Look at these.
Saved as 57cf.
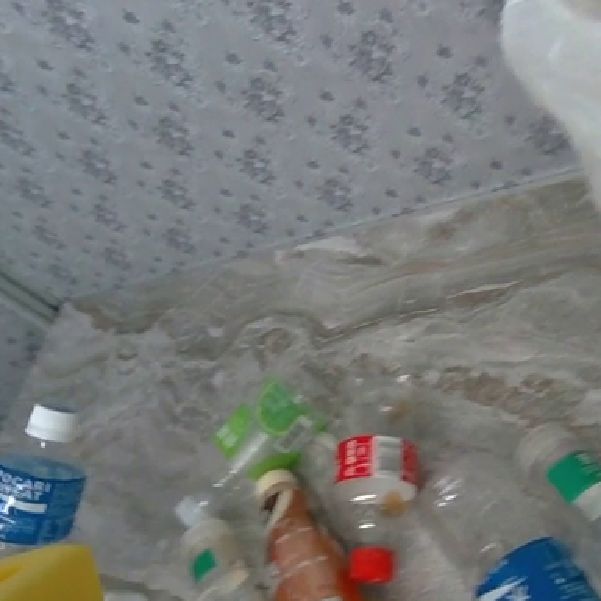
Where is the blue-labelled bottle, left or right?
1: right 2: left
2
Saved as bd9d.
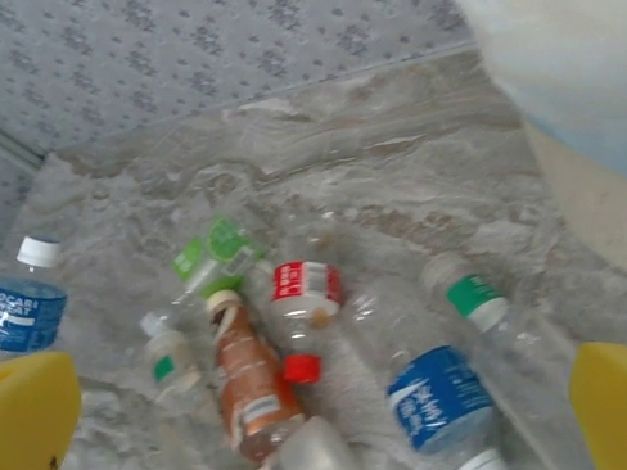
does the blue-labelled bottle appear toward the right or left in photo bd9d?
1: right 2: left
2
